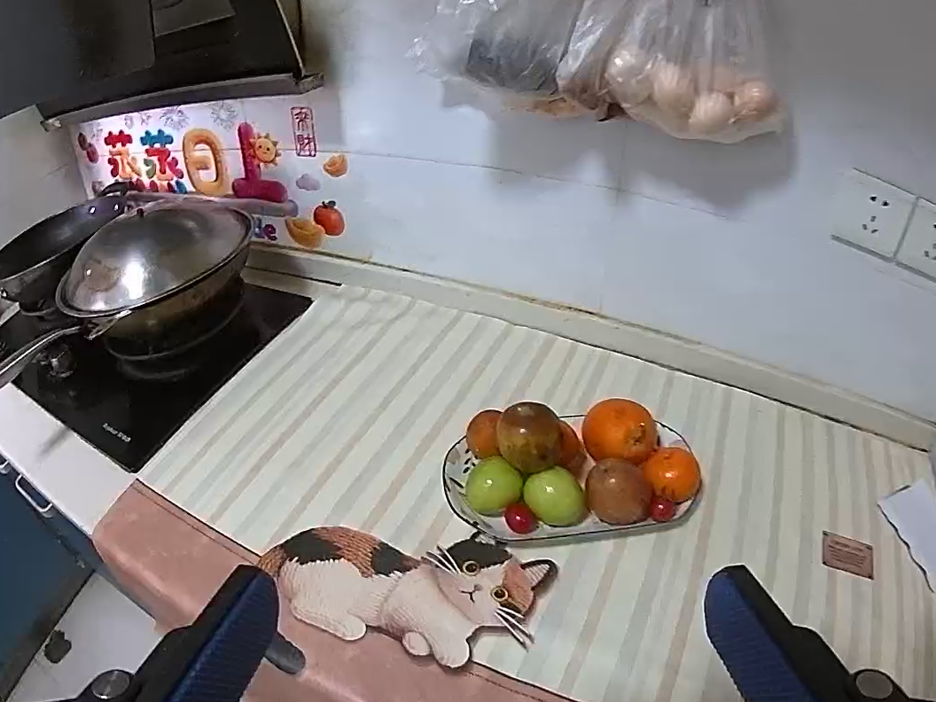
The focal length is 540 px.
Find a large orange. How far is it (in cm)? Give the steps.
Pixel: (620, 429)
Edges: (583, 427), (657, 434)
Size in the image = √((657 − 583)² + (434 − 427)²) = 74 px
Physical size ≈ 7.7 cm
Distance from the camera = focal length × physical size ÷ size in the image = 540 × 7.7 ÷ 74 = 56.2 cm
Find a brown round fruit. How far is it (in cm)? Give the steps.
Pixel: (620, 493)
Edges: (619, 459), (619, 525)
Size in the image = 525 − 459 = 66 px
Physical size ≈ 6.3 cm
Distance from the camera = focal length × physical size ÷ size in the image = 540 × 6.3 ÷ 66 = 51.5 cm
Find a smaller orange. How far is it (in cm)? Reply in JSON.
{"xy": [674, 473], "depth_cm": 52.5}
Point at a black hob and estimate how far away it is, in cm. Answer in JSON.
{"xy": [128, 417], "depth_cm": 63.4}
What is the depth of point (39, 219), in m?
0.91
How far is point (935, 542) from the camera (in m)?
0.49
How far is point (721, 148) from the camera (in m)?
0.52
